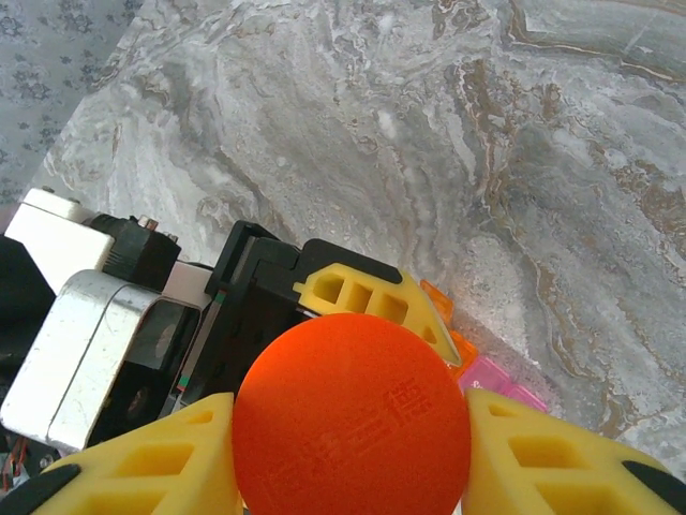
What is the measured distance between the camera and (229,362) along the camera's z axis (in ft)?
0.532

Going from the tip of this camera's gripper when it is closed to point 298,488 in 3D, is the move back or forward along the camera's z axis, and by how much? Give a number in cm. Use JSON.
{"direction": "back", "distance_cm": 2.0}

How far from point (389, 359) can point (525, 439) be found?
0.027 meters

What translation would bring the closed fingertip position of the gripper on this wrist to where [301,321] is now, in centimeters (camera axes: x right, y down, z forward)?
(-2.1, -0.6, 9.9)

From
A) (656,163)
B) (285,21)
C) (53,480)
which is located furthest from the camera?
(285,21)

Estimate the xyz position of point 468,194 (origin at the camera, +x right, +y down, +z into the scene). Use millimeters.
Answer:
(103, -52, 347)

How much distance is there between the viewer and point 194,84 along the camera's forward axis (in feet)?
1.653

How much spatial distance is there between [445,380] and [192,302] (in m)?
0.110

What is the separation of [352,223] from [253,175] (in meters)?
0.130

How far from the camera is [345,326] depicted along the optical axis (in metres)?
0.083

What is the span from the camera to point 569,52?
337 millimetres

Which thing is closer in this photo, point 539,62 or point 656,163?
point 656,163

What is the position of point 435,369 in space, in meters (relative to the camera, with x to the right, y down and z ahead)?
(0.017, 0.021, 0.080)

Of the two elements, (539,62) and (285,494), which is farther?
(539,62)

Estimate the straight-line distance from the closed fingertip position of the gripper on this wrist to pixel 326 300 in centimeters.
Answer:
6.5

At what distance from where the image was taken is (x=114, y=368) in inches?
3.85

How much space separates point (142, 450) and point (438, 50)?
0.404 m

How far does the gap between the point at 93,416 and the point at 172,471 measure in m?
0.040

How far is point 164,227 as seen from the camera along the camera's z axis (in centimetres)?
47.6

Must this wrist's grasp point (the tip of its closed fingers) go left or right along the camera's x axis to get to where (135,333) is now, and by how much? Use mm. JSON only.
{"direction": "left", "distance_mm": 51}

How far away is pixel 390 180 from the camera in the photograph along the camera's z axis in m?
0.377

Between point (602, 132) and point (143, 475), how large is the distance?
14.28 inches

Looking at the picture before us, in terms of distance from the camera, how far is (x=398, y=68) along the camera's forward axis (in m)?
0.397

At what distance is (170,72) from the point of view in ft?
1.723

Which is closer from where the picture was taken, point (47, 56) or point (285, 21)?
point (285, 21)

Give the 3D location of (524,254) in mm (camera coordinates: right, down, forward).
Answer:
(138, -2, 321)

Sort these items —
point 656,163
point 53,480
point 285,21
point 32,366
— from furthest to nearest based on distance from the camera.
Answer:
point 285,21 > point 656,163 > point 32,366 > point 53,480
